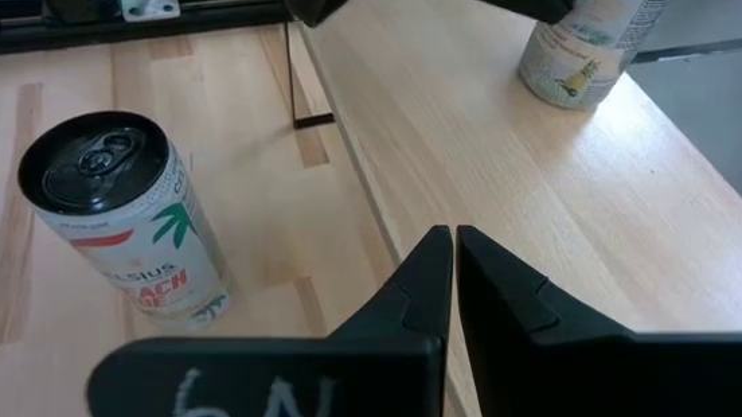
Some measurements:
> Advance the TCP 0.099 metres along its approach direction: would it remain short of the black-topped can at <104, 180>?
no
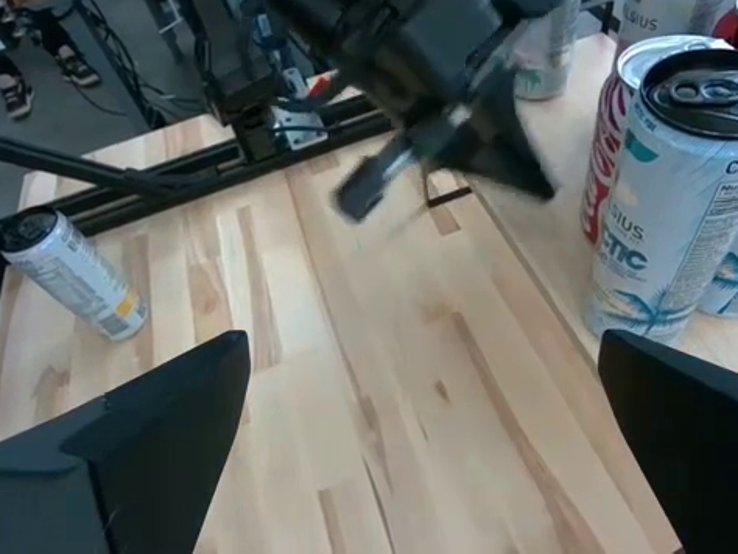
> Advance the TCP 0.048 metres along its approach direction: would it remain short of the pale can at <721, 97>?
yes
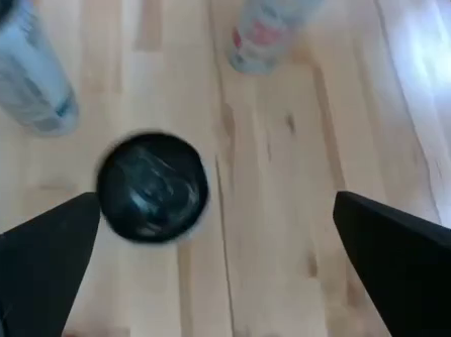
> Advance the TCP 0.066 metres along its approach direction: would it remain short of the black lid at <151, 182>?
no
